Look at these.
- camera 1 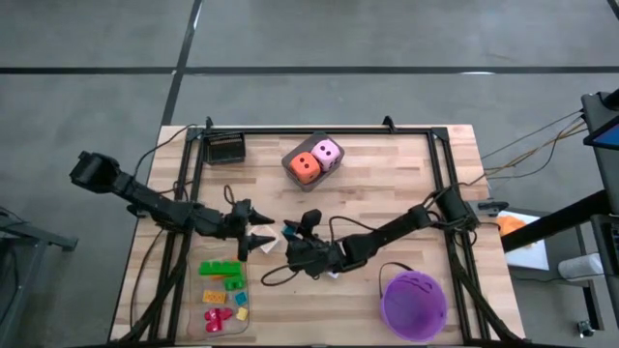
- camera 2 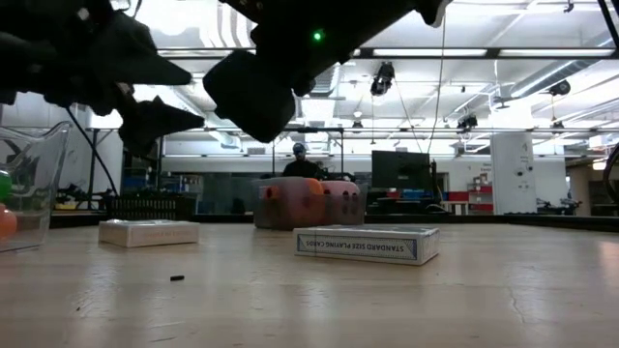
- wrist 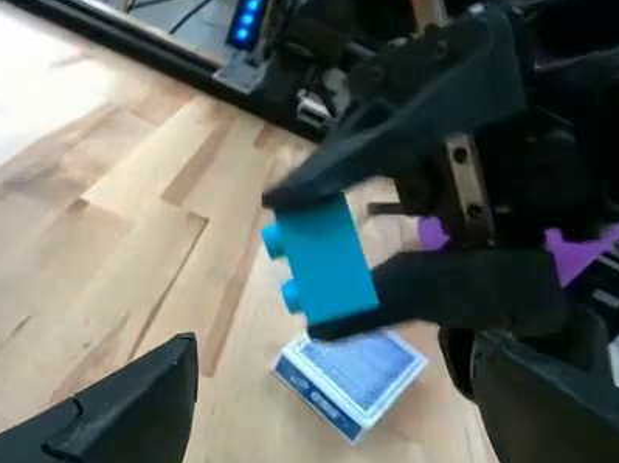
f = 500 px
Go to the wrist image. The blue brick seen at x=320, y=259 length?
2.8 cm.
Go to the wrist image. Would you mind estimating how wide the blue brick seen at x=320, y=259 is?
1.8 cm.
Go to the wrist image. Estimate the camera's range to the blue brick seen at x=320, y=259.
12.5 cm.
